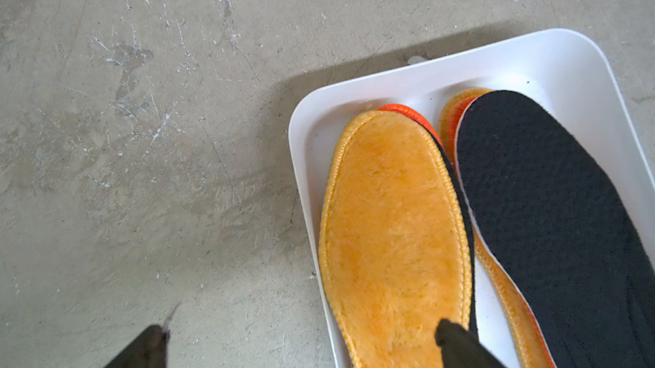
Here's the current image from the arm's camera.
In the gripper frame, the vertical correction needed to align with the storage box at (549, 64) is 0.052 m up.
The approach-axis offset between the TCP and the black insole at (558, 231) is 0.081 m.
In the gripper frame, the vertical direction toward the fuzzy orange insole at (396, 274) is down.
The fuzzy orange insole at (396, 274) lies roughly 0.089 m from the fingertips.
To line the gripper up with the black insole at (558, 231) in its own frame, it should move 0.142 m to the right and 0.023 m down.
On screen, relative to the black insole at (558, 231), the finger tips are lower.
